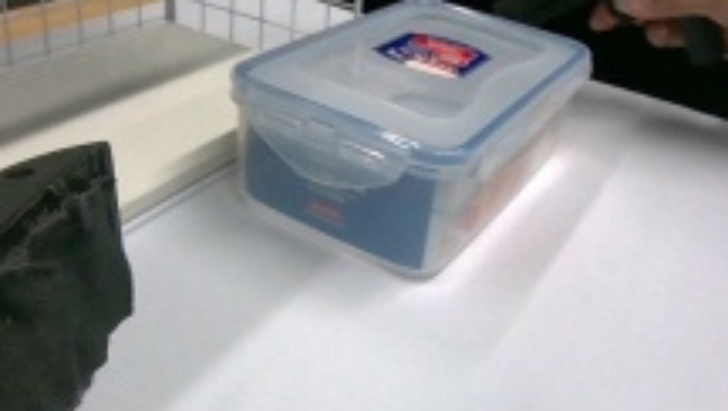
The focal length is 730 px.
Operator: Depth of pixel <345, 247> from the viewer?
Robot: 34.1 centimeters
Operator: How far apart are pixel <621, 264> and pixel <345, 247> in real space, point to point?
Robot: 13.4 centimeters
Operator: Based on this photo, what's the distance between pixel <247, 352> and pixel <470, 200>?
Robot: 11.4 centimeters
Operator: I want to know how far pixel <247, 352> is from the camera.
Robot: 27.9 centimeters
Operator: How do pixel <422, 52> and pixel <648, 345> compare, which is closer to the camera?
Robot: pixel <648, 345>
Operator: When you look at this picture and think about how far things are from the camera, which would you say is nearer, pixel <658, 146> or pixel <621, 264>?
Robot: pixel <621, 264>
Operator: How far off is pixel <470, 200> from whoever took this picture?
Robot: 32.1 centimeters
